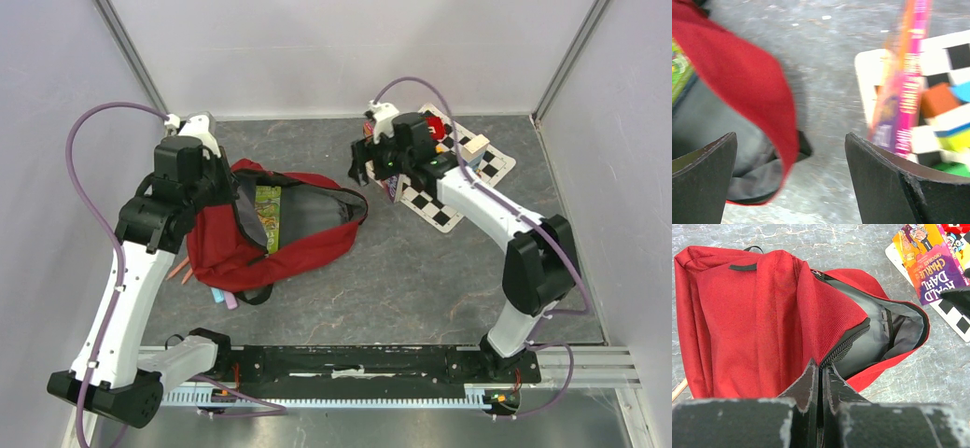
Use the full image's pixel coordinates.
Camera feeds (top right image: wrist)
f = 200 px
From the tips of the fingers, how far forward along the approach axis is the book at pixel (901,84)? Roughly is fine.
6 cm
How far must I translate sideways so my jaws align with the book at pixel (901,84)? Roughly is fine.
10 cm right
